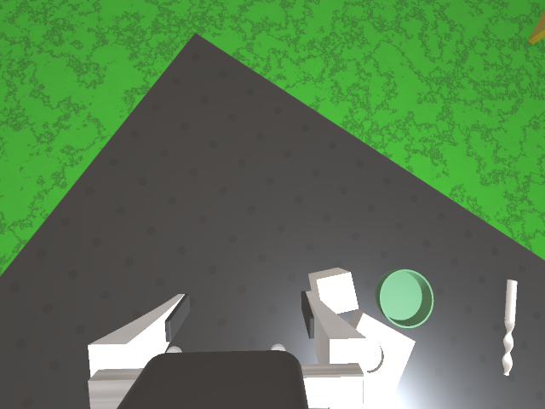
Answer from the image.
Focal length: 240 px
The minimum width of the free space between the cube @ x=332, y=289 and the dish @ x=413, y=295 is 3.0 cm.
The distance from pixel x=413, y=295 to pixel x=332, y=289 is 10.5 cm.
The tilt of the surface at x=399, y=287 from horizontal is 0 degrees.
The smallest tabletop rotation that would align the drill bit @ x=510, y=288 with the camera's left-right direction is 79 degrees.
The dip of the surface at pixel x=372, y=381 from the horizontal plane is 0 degrees.
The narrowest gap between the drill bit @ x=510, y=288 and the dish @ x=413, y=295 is 9.7 cm.
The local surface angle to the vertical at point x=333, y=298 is 90 degrees.
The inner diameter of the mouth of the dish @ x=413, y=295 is 5.5 cm.
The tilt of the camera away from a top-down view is 8 degrees.
